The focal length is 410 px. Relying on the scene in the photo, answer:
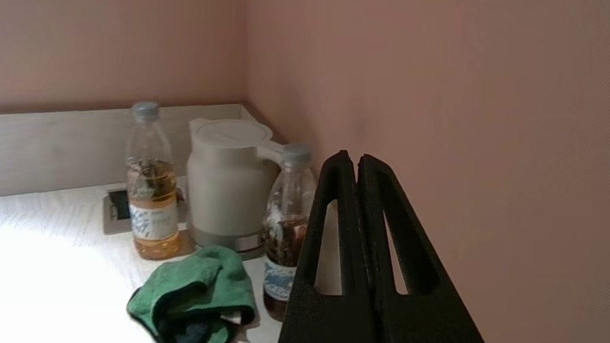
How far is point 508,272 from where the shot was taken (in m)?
0.300

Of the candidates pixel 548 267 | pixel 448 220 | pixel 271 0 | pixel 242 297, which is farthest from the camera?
pixel 271 0

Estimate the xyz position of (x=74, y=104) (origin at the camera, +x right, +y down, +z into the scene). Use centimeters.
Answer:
(-40.0, -11.5, 73.8)

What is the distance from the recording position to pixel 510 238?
0.295m

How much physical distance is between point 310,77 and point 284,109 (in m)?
0.113

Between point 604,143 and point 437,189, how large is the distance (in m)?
0.148

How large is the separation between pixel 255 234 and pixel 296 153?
8.74 inches

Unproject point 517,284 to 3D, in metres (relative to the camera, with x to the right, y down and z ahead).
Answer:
(0.158, 0.084, 0.294)

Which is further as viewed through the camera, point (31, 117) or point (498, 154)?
point (31, 117)

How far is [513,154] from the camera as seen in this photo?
28.4cm

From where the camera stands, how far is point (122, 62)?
2.417ft

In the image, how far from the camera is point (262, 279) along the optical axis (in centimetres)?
59.1

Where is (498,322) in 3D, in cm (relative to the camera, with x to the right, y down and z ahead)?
(15.4, 12.0, 31.5)

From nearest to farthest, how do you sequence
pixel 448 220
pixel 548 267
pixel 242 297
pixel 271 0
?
1. pixel 548 267
2. pixel 448 220
3. pixel 242 297
4. pixel 271 0

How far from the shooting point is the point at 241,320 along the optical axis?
516mm

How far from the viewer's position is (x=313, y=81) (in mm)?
551

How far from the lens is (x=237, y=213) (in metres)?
0.593

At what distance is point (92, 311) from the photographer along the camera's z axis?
522mm

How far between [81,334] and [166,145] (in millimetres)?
254

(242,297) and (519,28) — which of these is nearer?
(519,28)

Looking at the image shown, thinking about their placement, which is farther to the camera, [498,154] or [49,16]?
[49,16]

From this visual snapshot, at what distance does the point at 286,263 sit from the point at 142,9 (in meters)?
0.509

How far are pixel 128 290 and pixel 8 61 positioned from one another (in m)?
0.421
